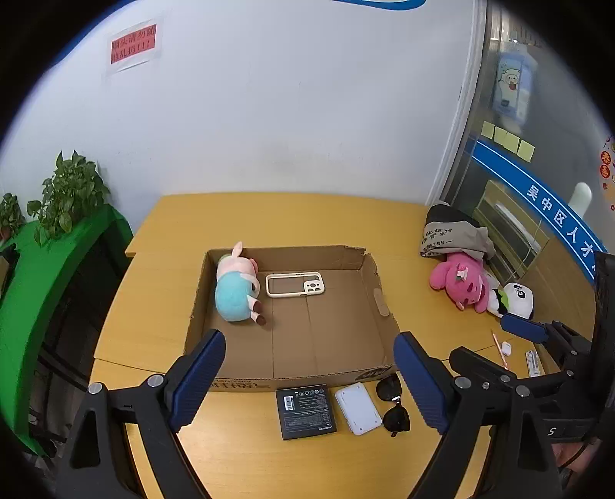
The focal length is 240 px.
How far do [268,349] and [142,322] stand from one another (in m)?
0.348

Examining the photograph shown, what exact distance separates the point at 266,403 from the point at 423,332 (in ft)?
1.434

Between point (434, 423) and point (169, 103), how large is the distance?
3.528 ft

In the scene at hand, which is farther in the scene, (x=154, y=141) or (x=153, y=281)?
(x=154, y=141)

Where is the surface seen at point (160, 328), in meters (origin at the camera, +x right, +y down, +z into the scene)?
(-0.372, 0.159, 0.494)

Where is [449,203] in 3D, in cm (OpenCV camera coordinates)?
(74.2, -32.7, 106.3)

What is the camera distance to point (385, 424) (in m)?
0.391

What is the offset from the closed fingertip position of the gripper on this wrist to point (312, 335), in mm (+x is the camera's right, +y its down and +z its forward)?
(8, 129, 406)

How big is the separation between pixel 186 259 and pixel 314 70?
2.606 ft

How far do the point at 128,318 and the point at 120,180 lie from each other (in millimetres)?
766

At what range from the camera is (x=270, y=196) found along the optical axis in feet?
3.191

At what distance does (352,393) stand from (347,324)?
0.181 metres

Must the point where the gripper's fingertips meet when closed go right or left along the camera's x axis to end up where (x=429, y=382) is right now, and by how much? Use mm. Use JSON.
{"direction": "right", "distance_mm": 47}

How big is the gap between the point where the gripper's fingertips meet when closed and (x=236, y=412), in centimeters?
39.6

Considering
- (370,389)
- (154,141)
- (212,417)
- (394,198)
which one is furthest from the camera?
(394,198)

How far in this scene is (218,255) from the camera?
0.599 meters

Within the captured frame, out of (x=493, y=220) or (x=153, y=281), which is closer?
(x=153, y=281)

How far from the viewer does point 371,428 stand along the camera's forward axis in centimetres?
37.3

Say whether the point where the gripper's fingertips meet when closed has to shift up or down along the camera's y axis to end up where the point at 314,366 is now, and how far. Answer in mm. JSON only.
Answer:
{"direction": "down", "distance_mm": 186}

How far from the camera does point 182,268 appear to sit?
2.104 feet

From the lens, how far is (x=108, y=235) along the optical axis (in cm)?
95.5

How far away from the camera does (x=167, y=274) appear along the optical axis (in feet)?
2.025

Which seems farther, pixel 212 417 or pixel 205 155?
pixel 205 155

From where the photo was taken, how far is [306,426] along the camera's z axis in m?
0.357

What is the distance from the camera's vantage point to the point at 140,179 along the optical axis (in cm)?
84.7

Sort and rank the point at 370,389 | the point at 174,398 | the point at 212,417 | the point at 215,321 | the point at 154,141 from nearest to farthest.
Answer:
the point at 174,398
the point at 212,417
the point at 370,389
the point at 215,321
the point at 154,141

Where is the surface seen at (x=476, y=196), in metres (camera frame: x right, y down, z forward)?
(0.800, -0.328, 0.887)
